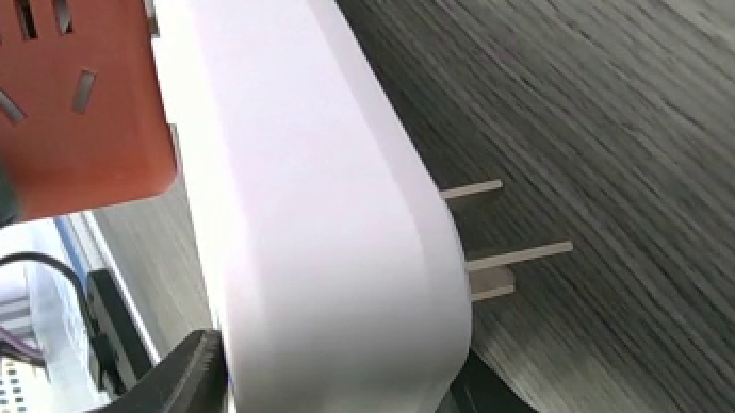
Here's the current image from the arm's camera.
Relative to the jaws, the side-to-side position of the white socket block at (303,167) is 0.3cm to the left.
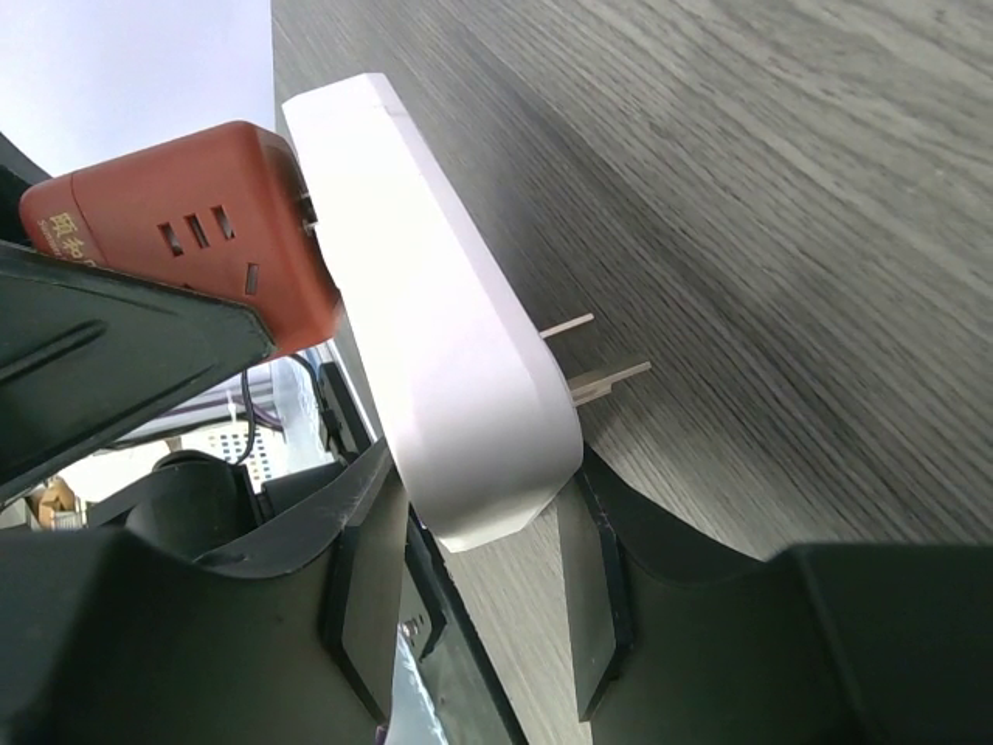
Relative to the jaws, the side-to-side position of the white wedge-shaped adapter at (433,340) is 0.9cm to the left.
